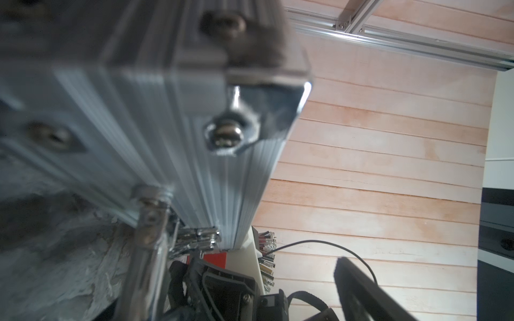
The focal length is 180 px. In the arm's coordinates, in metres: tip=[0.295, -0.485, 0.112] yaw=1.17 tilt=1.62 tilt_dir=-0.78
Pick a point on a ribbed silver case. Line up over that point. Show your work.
Ribbed silver case: pixel (125, 98)
Spot straight below the gripper: (57, 259)
Gap right in the image ≈ 0.082 m
Gap up in the image ≈ -0.007 m (measured parallel to the ground, though from here the point appears above the landing spot)
Image right, in the arm's axes = (cos(yaw), sin(yaw)) = (cos(1.17), sin(1.17)) = (0.390, 0.921)
Image up, in the arm's axes = (-sin(yaw), cos(yaw)) = (-0.921, 0.390)
Move = gap right * image right + gap up * image up = 0.082 * (0.390, 0.921) + (-0.007) * (-0.921, 0.390) = (0.038, 0.073) m
New position = tip + move = (0.295, -0.485) + (0.038, 0.073) = (0.333, -0.412) m
Distance to move = sqrt(0.038^2 + 0.073^2) = 0.082 m
Lined up to begin with (within 0.02 m)? 0.082 >= 0.02, so no
